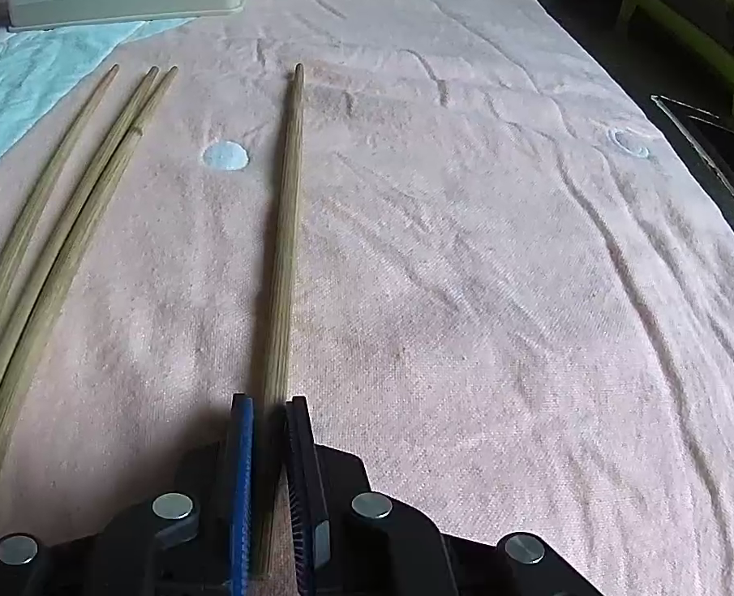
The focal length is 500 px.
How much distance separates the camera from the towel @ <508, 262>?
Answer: Somewhere near 17.9 cm.
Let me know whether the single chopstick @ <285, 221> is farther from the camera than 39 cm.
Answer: No
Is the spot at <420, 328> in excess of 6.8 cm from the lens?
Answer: Yes
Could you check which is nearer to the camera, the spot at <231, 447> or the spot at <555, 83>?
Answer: The spot at <231, 447>, by the look of it.
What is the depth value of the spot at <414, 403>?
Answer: The depth is 13.7 cm.
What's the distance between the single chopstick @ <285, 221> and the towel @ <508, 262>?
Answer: My estimate is 8.2 cm.
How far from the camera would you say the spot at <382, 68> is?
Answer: 26.1 cm or so.
